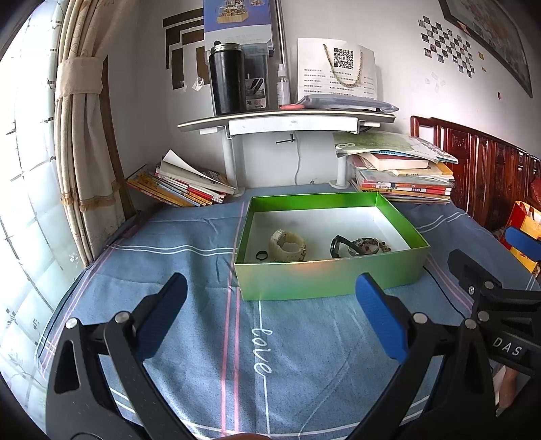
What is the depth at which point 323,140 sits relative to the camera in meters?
0.642

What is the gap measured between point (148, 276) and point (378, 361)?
39.1 cm

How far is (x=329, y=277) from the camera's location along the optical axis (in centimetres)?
25.2

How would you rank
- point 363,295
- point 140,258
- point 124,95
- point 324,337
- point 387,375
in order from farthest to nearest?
point 124,95
point 140,258
point 324,337
point 387,375
point 363,295

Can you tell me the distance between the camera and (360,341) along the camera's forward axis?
203mm

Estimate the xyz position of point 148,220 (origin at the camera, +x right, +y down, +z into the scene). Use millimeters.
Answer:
(-349, 17, 527)

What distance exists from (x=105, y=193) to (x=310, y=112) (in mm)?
500

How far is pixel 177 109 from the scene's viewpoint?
573 millimetres

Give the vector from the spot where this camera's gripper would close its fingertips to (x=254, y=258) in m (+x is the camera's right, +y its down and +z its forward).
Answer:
(-0.028, 0.041, 0.230)

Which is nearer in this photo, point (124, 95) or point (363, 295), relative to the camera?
point (363, 295)

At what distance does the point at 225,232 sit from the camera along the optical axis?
0.447 m

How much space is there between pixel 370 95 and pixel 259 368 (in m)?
0.662

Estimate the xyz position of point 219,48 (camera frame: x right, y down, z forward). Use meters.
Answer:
(-0.100, -0.331, 0.308)

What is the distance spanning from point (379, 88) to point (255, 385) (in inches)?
33.11

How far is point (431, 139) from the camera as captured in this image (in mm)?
632

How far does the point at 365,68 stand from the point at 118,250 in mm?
808

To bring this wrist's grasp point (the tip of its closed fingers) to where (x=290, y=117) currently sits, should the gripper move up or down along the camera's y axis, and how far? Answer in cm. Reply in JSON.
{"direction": "up", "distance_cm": 21.1}

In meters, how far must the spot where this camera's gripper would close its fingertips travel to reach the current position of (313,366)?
0.154

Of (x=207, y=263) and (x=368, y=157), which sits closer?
(x=207, y=263)

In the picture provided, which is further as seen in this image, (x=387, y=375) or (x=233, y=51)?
(x=233, y=51)

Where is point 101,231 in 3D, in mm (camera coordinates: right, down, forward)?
(-422, 40, 393)

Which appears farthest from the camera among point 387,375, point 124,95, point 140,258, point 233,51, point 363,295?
point 124,95

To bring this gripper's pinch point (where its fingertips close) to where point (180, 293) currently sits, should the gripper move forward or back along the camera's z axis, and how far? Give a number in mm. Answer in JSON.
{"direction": "back", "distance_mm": 36}

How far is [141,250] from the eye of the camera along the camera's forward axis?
404 mm

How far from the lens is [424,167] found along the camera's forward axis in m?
0.427

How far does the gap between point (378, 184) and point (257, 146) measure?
1.283 feet

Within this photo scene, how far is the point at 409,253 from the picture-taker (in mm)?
233
